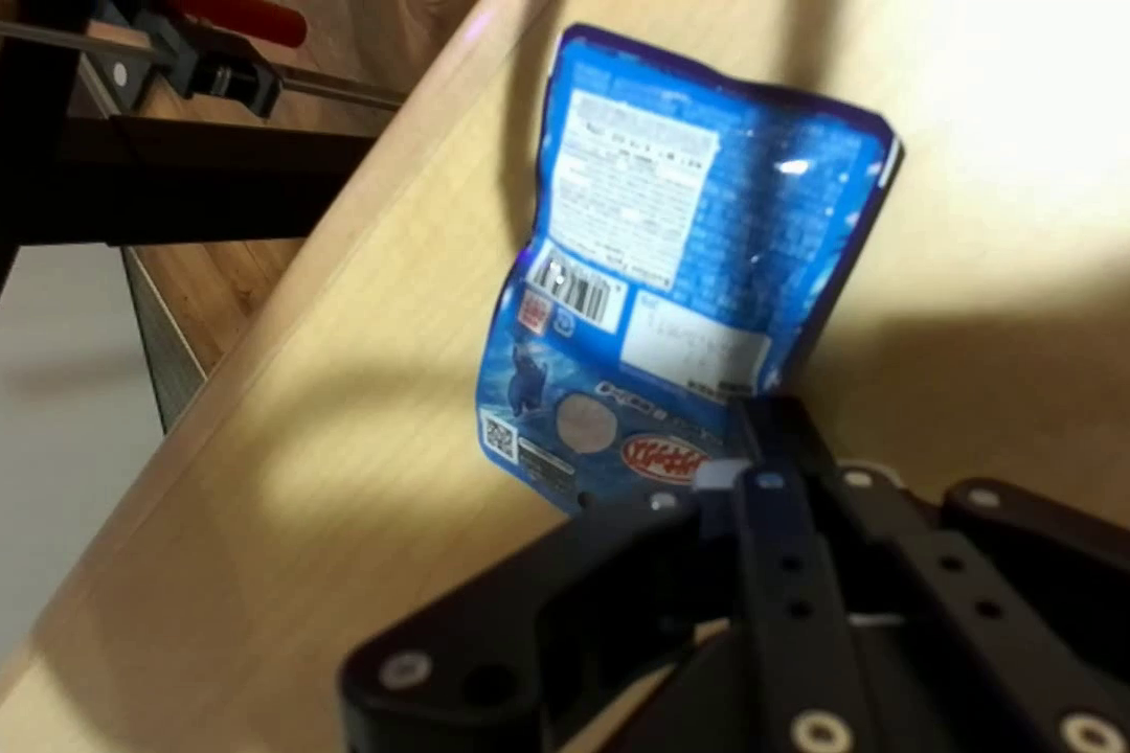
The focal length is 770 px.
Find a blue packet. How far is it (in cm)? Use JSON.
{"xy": [718, 176], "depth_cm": 16.2}
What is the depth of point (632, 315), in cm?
18.1
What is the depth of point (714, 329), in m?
0.172
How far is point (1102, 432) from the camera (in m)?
0.152
